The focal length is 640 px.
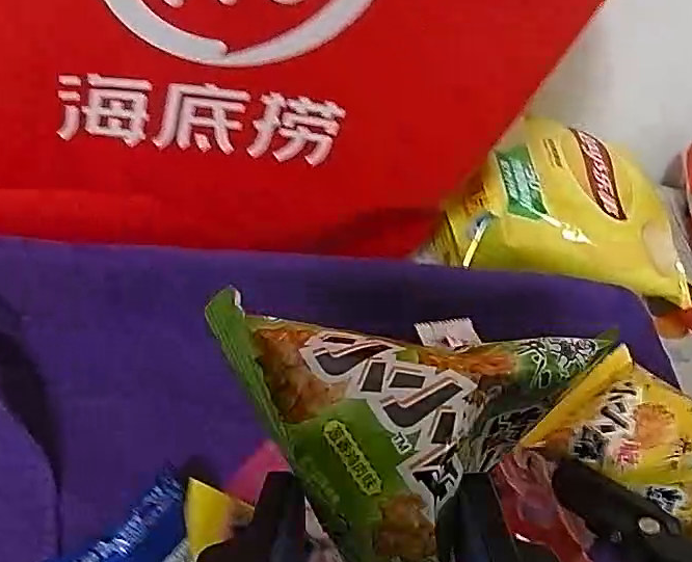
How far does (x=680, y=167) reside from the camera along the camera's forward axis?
1.650 ft

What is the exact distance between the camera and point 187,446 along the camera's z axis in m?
0.23

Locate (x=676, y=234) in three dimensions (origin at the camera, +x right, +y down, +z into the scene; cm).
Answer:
(25.7, -4.0, 45.2)

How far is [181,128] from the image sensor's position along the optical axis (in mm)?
206

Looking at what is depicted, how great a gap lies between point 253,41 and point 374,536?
14.6cm

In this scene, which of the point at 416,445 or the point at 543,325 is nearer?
the point at 416,445

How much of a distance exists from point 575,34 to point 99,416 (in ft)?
0.70

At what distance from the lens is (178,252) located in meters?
0.24

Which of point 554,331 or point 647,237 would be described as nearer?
point 554,331

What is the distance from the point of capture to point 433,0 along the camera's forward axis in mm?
180

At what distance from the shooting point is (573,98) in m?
0.41

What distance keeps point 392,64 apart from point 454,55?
0.068 ft

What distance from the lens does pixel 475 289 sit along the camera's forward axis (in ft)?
0.93

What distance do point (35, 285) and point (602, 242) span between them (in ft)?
0.92

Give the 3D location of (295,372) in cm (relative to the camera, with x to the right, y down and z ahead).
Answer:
(-0.8, 1.5, 10.6)

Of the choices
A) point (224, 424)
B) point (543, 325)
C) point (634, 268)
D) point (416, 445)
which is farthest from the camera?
point (634, 268)

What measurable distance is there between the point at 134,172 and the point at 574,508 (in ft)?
0.64

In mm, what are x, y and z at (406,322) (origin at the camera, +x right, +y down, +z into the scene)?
(26, 18, 278)

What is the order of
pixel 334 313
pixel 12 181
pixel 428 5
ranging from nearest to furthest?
pixel 428 5
pixel 12 181
pixel 334 313

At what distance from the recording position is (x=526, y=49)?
199 mm

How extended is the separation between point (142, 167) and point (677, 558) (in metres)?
0.21

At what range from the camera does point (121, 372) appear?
23.0cm
